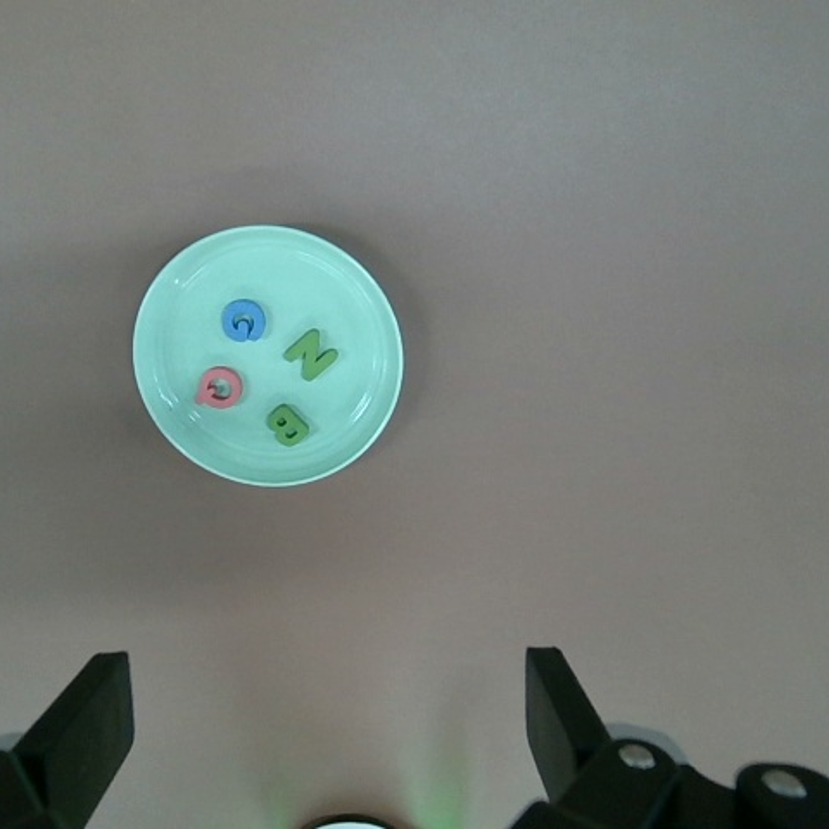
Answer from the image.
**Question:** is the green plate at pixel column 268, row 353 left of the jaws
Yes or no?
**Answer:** yes

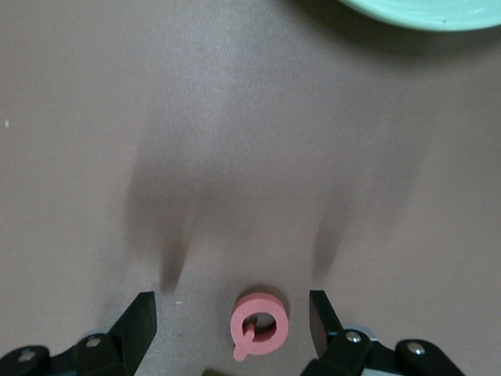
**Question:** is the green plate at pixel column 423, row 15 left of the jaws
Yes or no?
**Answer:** no

